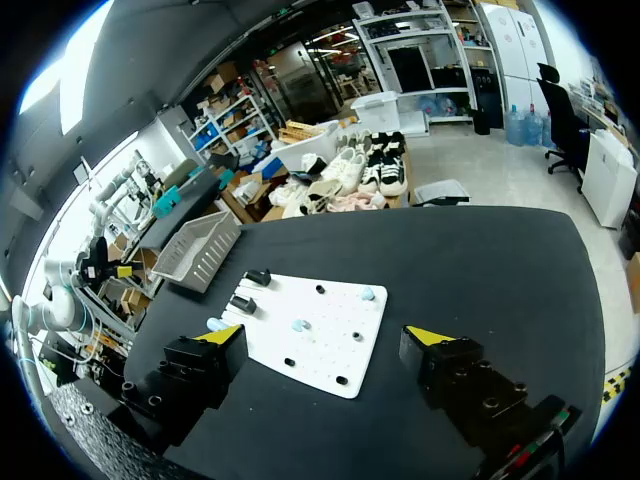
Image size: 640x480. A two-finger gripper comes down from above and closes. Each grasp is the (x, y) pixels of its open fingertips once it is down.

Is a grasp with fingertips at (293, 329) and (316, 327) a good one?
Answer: Yes

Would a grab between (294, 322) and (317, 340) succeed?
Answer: Yes

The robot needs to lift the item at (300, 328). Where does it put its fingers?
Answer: [[290, 335], [318, 324]]

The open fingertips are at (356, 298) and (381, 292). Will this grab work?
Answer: Yes

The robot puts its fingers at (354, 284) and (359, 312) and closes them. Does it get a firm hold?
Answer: No

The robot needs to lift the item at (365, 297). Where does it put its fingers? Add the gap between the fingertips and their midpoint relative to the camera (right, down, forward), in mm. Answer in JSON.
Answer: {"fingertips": [[366, 285], [371, 307]], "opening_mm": 35, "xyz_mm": [61, 62, 283]}

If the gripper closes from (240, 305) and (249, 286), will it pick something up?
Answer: No

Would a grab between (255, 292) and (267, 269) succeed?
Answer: Yes

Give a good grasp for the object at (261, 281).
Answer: [[258, 296], [263, 266]]

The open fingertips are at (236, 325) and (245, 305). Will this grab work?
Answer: No

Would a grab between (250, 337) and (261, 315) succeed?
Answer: No

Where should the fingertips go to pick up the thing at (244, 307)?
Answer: [[240, 321], [251, 293]]

